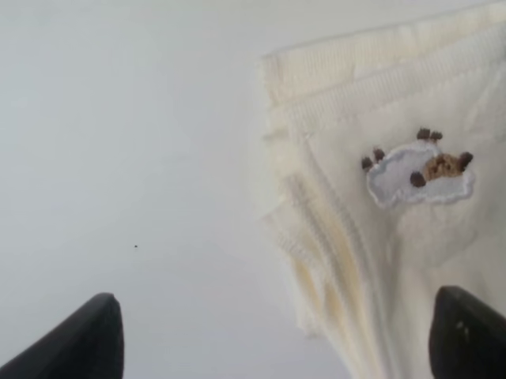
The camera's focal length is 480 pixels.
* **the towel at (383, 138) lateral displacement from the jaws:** 2.2 inches to the right
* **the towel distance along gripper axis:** 4.4 inches
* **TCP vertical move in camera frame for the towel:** Up
